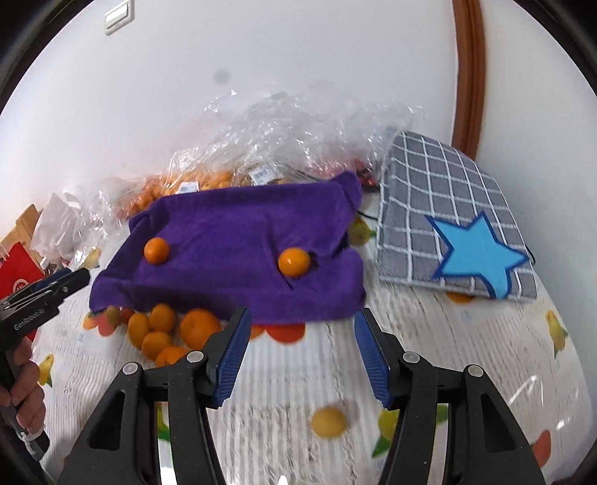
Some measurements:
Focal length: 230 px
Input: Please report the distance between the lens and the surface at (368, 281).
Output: about 0.248 metres
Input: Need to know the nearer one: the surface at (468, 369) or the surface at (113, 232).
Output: the surface at (468, 369)
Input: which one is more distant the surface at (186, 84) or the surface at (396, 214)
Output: the surface at (186, 84)
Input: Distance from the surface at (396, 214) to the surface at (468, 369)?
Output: about 0.253 metres
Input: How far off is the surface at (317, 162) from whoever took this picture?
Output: about 0.376 metres
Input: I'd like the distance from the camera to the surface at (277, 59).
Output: about 0.340 metres
